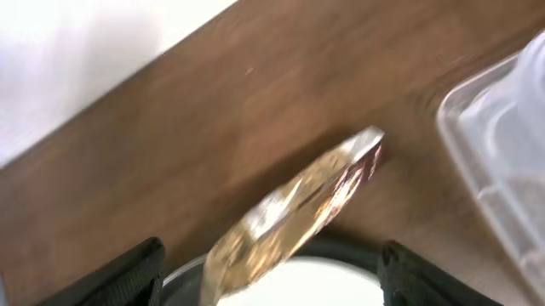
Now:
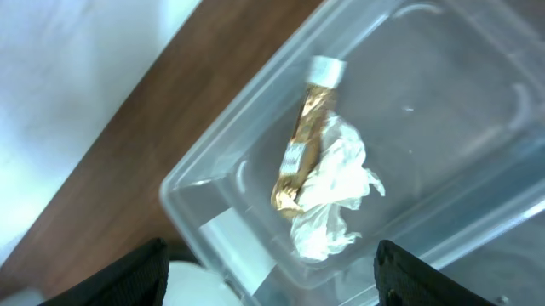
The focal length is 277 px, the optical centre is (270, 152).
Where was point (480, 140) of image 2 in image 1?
out of view
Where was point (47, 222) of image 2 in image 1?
[53, 151]
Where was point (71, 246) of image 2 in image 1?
[85, 199]
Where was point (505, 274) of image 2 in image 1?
out of view
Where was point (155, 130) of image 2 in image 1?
[317, 30]
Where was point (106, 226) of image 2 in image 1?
[165, 176]
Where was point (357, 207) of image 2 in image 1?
out of view
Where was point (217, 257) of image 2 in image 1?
out of view
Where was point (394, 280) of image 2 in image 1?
on the gripper
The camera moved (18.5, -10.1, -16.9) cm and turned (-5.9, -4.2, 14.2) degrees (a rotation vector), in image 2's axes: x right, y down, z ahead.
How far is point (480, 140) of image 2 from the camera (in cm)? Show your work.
In image 1: out of view, so can't triangulate
Depth: about 25.2 cm
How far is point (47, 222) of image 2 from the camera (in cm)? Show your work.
In image 1: (53, 151)
Lens distortion: small
Corrected for the turn = (53, 151) rotated by (5.9, 4.2, -14.2) degrees = (87, 172)
Shift in y = 172 - 222 = -50 px
Pixels from centre = 172 - 152 = 20 px
Depth = (focal length * move down - pixels from centre * move ahead) / shift = (277 * (-10.1) - 20 * (-16.9)) / (-50) = (-2797.7 - (-338)) / (-50) = -2459.7 / (-50) = 49.2 cm
